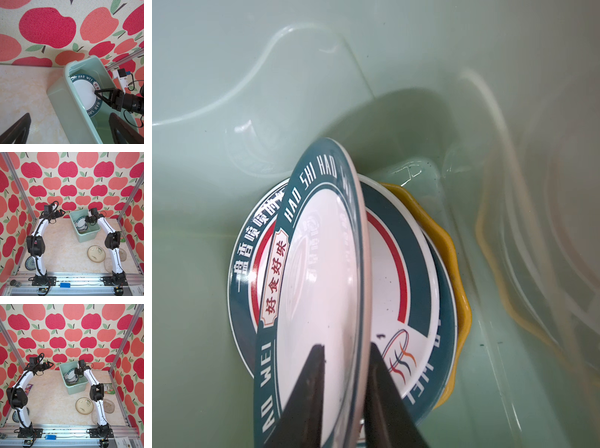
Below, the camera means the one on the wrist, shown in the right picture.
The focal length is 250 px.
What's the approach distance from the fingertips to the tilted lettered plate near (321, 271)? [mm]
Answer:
46 millimeters
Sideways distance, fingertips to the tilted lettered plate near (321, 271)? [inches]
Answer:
0.4 inches left
